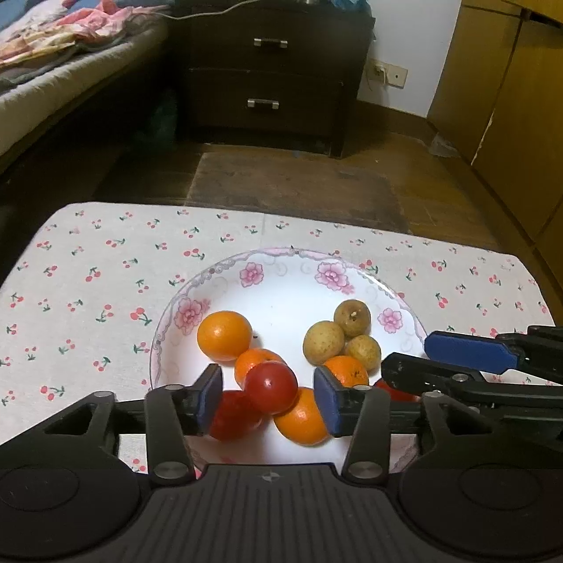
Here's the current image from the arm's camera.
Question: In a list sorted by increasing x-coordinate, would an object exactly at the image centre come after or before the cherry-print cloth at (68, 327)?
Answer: After

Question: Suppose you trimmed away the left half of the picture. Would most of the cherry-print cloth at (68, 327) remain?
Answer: No

